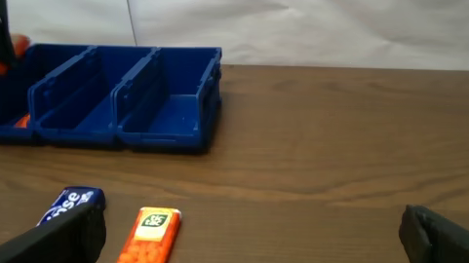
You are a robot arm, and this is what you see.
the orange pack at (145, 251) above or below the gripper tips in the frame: below
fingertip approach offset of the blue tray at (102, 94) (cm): 31.5
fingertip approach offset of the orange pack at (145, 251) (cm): 6.9
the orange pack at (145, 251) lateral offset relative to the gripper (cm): 9.1 to the left
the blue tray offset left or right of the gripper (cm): 24.7 to the left
